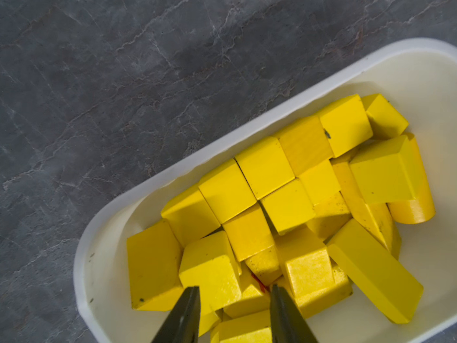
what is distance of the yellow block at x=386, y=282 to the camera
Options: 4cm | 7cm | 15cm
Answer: 15cm
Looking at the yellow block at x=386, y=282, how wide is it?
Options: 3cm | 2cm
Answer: 3cm
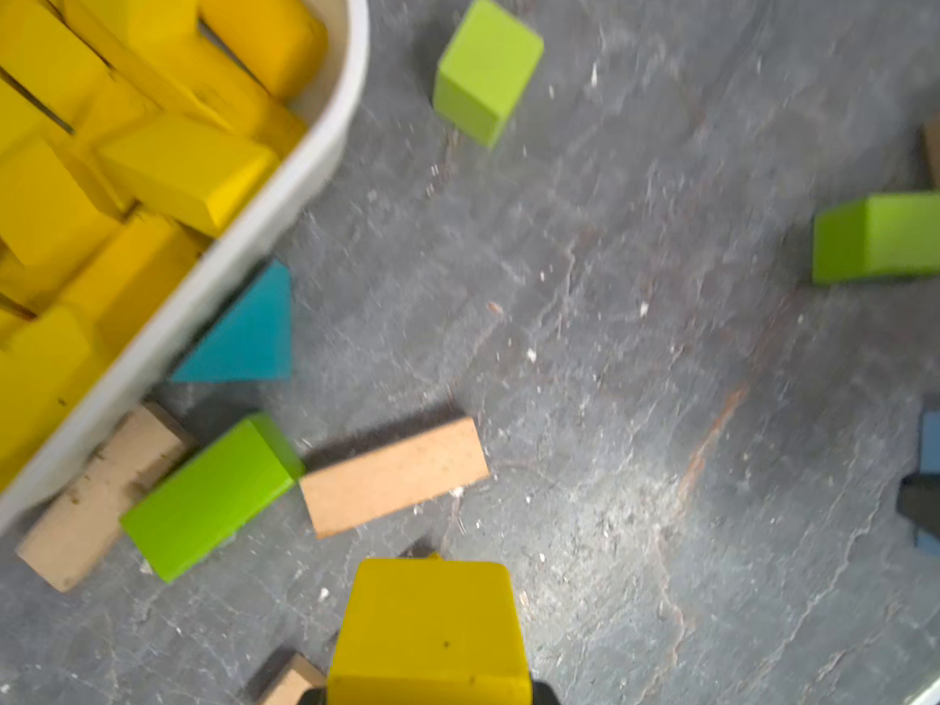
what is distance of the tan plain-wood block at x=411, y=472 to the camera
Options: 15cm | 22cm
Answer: 22cm
